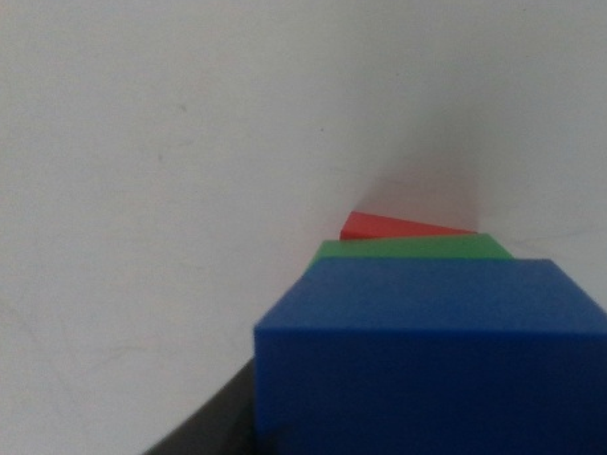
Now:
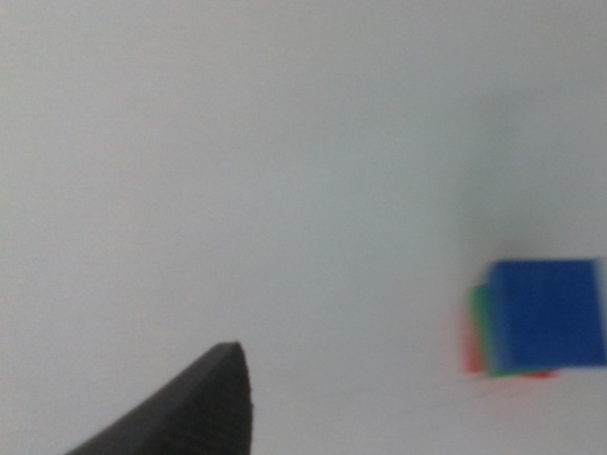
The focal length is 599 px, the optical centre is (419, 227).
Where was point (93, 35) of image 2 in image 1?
out of view
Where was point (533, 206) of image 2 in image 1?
[503, 22]
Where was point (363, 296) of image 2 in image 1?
[152, 162]
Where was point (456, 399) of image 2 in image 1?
hidden
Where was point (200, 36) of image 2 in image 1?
out of view
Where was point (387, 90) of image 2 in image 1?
out of view
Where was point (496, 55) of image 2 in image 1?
out of view
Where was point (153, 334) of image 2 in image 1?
out of view
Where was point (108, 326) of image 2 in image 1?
out of view
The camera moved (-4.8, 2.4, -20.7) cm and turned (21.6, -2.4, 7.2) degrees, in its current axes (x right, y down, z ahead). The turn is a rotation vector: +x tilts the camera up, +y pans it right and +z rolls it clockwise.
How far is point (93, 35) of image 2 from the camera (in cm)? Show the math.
In image 1: out of view, so can't triangulate
Depth by eye ≈ 47.1 cm
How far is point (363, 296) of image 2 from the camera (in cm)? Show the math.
In image 1: (152, 162)
Lens distortion: small
Corrected for the turn = (152, 162) rotated by (-21.6, 2.4, -7.2) degrees = (180, 425)
Parallax in x = 180 - 363 = -183 px
Pixels from centre = 180 - 419 = -239 px
Depth = (focal length · move right - pixels from centre · move ahead) / parallax = (599 · (-4.8) - (-239) · (-20.7)) / (-183) = (-2875.2 - 4947.3) / (-183) = -7822.5 / (-183) = 42.7 cm
